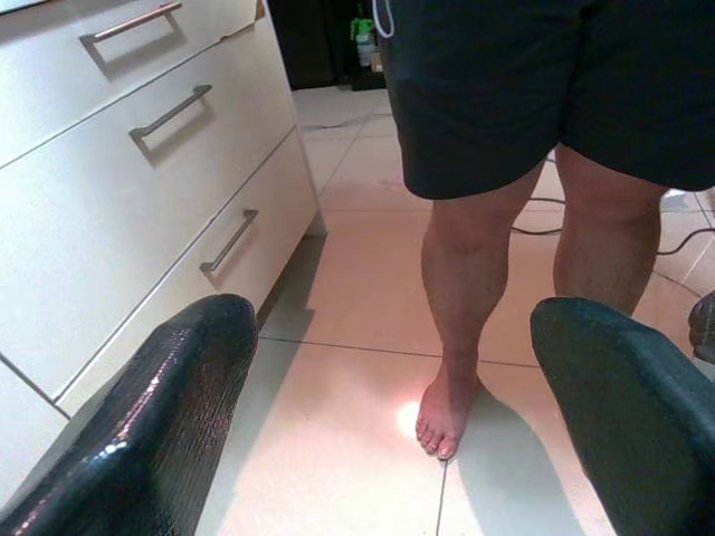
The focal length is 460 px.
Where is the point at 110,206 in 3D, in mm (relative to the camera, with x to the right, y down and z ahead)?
(-329, -86, 599)

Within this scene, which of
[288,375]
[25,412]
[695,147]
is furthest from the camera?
[288,375]

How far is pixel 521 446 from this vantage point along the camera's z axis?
74.9 centimetres

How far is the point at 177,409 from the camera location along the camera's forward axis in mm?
64

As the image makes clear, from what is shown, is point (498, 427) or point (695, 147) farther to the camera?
point (498, 427)

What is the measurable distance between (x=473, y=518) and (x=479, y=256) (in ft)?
1.326

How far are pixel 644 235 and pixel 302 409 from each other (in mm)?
627

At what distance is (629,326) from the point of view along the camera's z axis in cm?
7.5

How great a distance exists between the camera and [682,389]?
6.2cm

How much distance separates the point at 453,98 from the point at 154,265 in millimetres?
495

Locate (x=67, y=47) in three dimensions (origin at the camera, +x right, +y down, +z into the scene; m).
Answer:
(-0.345, -0.265, 0.537)

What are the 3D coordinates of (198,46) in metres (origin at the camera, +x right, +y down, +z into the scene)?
(-0.263, -0.368, 0.741)

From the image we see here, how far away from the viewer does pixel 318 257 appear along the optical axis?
120.4 cm

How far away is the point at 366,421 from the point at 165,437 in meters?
0.803

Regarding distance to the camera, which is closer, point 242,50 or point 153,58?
point 153,58

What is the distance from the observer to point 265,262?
3.185 feet

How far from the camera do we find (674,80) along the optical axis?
362 mm

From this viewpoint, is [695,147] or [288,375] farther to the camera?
[288,375]

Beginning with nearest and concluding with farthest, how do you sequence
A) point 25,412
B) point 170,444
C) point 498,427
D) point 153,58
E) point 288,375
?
point 170,444
point 25,412
point 153,58
point 498,427
point 288,375

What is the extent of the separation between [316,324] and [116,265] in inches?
18.84

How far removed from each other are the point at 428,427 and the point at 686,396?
75.4cm

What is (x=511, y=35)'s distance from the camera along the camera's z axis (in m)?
0.352

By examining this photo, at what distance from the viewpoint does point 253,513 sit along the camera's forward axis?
0.734 metres
